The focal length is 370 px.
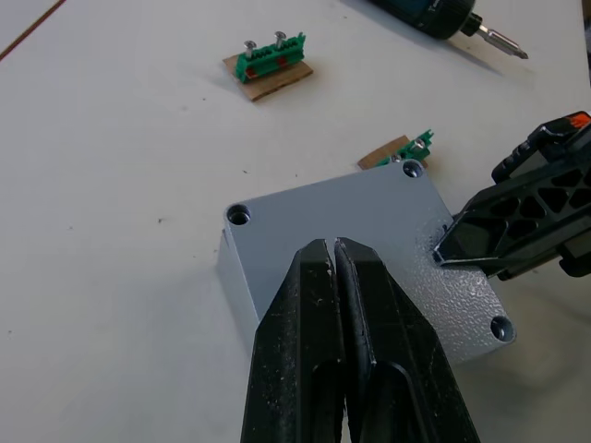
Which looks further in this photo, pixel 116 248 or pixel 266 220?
pixel 116 248

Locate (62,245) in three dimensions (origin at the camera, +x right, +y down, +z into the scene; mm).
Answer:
(-96, 10, 148)

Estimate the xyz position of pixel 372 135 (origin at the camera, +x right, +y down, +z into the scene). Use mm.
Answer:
(48, -53, 226)

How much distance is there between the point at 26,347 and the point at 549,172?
0.679 feet

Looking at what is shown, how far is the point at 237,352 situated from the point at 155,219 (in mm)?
70

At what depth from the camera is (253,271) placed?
111mm

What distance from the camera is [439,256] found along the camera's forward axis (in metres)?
0.127

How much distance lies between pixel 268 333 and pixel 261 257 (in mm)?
49

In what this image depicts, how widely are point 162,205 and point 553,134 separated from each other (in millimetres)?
177

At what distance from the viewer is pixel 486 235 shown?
0.437 feet

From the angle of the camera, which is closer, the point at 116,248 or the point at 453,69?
the point at 116,248

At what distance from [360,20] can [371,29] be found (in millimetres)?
11

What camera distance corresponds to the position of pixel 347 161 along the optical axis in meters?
0.213

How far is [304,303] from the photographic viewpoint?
0.223 ft

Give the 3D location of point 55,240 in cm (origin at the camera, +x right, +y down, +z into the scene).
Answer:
(-9.9, 0.8, 14.8)

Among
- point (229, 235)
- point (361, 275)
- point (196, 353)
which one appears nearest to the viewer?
point (361, 275)

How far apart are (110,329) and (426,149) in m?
0.185

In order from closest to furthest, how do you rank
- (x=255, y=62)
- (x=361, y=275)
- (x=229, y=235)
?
(x=361, y=275), (x=229, y=235), (x=255, y=62)

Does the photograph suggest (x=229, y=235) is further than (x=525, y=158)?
No

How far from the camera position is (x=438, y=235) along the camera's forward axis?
13.3 centimetres

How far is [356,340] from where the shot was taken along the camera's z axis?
65 millimetres

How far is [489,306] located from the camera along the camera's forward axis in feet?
0.397

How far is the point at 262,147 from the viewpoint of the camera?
0.199 meters
